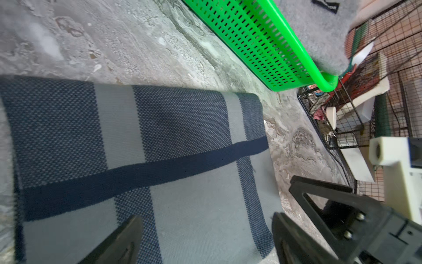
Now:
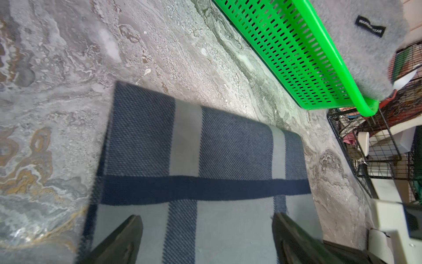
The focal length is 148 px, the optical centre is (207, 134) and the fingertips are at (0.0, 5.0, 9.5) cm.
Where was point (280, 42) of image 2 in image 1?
[239, 25]
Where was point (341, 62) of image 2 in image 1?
[297, 41]
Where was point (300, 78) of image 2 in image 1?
[264, 61]
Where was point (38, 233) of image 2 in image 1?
out of view
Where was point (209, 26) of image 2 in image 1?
[165, 13]
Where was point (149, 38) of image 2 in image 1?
[95, 30]
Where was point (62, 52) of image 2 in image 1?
out of view
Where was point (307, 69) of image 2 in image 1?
[269, 51]
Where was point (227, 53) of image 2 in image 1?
[188, 41]
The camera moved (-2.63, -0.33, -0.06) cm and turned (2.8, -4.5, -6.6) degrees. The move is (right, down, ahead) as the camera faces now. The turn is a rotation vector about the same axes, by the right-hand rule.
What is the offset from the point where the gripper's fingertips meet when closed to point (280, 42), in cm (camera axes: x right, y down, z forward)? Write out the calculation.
Same point in image 1: (239, 25)
Lens distortion: small
With the camera's turn undone = (239, 25) rotated by (-2.8, 4.5, 6.6) degrees = (262, 38)
Parallax in x = 262 - 280 = -18 px
Pixels from centre = 262 - 207 = 55 px
Depth = (focal length * move right - pixels from centre * move ahead) / parallax = (148 * (-2.63) - 55 * (-0.06)) / (-18) = (-389.24 - (-3.3)) / (-18) = -385.94 / (-18) = 21.4 cm
Right of the camera: about 10.5 cm
Down from the camera: about -12.4 cm
Offset = (right, down, depth) - fingertips = (10.5, -12.4, 21.4) - (0.0, 5.0, 9.5) = (10.5, -17.4, 11.9) cm
Between the fingers? no
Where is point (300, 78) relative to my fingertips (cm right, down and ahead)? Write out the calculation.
Same point in image 1: (264, 61)
Lens distortion: small
With the camera's turn undone = (264, 61) rotated by (-2.8, 4.5, 6.6) degrees = (284, 75)
Parallax in x = 284 - 300 = -16 px
Pixels from centre = 284 - 207 = 77 px
Depth = (focal length * move right - pixels from centre * move ahead) / parallax = (148 * (-2.63) - 77 * (-0.06)) / (-16) = (-389.24 - (-4.62)) / (-16) = -384.62 / (-16) = 24.0 cm
Right of the camera: about 15.0 cm
Down from the camera: about -8.4 cm
Offset = (right, down, depth) - fingertips = (15.0, -8.4, 24.0) - (0.0, 5.0, 9.5) = (15.0, -13.4, 14.5) cm
Between the fingers? no
